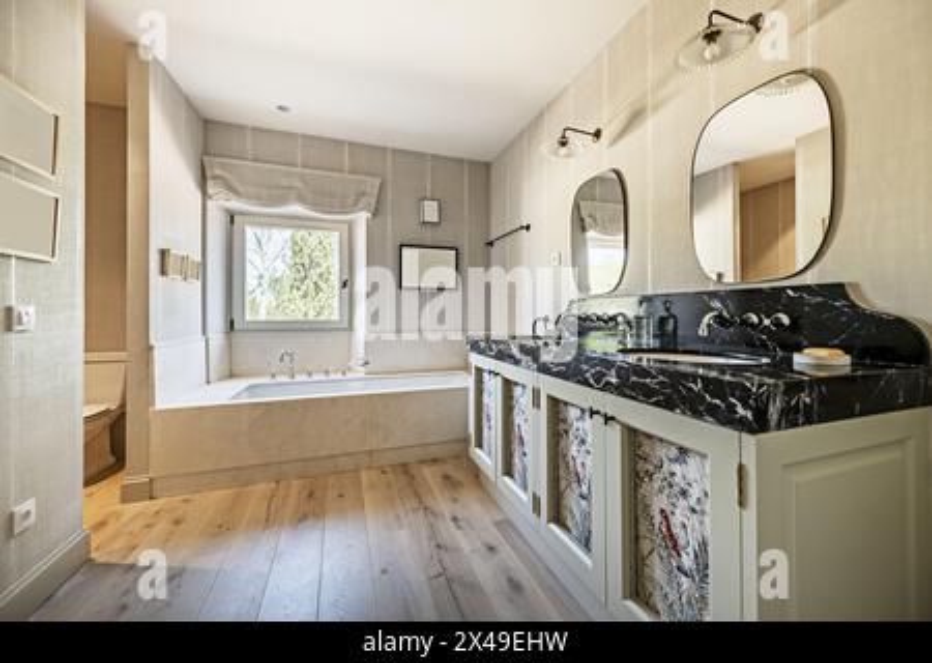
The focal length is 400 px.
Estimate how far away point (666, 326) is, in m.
1.690
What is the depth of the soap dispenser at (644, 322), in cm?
179.0
